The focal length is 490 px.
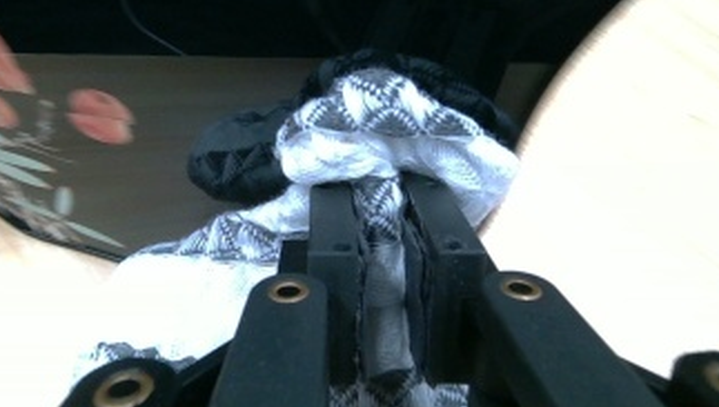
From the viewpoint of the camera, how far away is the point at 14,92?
0.114 meters

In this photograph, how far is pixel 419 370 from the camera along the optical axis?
84 mm

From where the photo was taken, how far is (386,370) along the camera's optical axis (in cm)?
8.7

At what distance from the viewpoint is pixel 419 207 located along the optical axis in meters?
0.087

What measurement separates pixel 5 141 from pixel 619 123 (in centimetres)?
25.6

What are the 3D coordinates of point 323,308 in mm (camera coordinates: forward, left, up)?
(65, 5, -14)

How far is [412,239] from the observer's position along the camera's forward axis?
0.087m

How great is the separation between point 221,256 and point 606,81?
235mm

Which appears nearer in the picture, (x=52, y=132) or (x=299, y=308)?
(x=299, y=308)

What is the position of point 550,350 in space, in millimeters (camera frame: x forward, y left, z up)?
(60, -23, -17)

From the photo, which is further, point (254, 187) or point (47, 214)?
point (47, 214)

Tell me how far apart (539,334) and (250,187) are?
0.074 metres

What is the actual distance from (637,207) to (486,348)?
0.184 metres

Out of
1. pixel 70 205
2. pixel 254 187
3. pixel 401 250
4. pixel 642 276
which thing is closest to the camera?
pixel 401 250

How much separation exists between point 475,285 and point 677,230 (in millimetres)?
188

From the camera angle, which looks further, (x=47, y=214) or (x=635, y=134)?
(x=635, y=134)

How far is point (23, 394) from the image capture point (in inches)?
5.95

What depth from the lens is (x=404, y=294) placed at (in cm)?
9.1

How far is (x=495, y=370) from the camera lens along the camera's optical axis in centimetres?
7.0

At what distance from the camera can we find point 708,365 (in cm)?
5.9

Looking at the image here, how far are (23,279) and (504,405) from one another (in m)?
0.169

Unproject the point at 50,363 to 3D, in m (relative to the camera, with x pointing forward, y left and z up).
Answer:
(0.156, 0.102, -0.053)

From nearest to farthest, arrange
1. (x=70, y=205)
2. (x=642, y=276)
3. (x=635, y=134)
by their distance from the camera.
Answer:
1. (x=70, y=205)
2. (x=642, y=276)
3. (x=635, y=134)
